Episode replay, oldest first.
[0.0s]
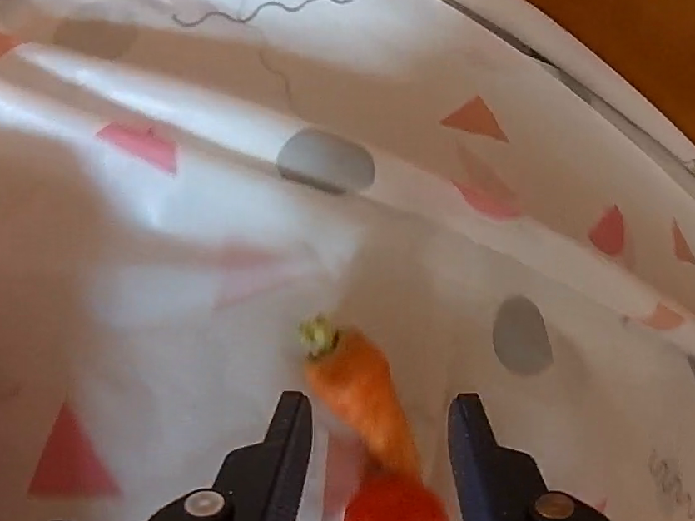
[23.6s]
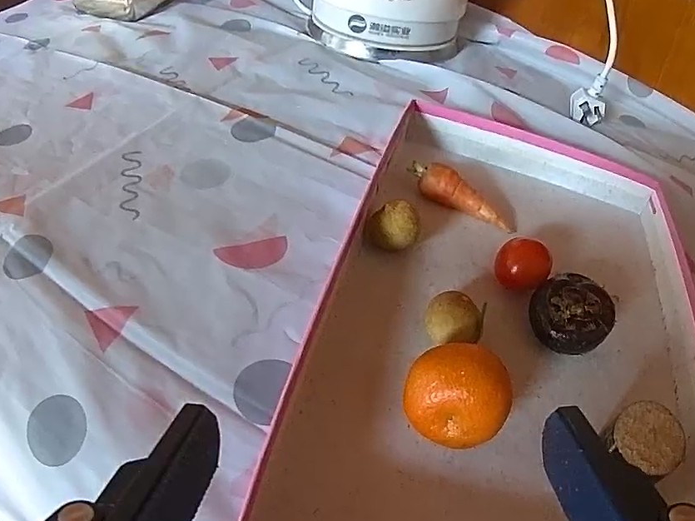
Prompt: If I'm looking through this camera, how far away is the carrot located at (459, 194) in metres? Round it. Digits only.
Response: 0.29

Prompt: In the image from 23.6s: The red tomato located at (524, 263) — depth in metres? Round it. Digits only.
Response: 0.24

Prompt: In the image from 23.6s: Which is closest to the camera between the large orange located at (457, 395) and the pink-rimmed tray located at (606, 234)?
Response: large orange

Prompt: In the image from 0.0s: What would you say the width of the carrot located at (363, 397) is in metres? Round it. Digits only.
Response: 0.02

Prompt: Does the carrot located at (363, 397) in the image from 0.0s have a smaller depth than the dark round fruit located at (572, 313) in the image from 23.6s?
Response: yes

